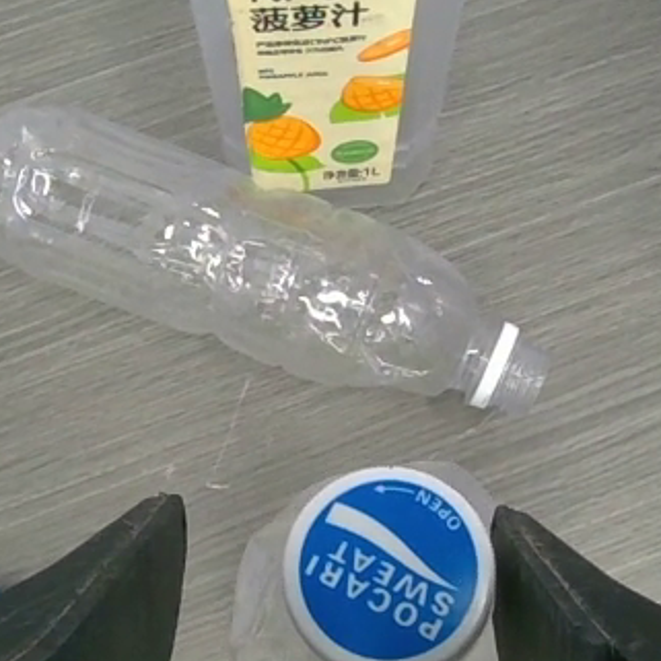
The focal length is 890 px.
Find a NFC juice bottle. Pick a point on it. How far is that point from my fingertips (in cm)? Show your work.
Where the fingertips would meet: at (330, 527), depth ~ 14.9 cm
NFC juice bottle: at (326, 54), depth ~ 25.4 cm
Ahead = object depth - fingertip depth = 25.4 - 14.9 = 10.5 cm
Right of the fingertips ~ -0.3 cm
Down from the fingertips ~ -12.3 cm
Total distance = sqrt(ahead**2 + right**2 + down**2) = sqrt(10.5**2 + (-0.3)**2 + (-12.3)**2) = 16.2 cm
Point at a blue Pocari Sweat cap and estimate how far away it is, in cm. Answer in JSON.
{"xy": [388, 571], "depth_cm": 11.9}
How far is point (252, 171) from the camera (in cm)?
31.8
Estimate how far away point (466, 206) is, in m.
0.361
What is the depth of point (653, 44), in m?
0.379
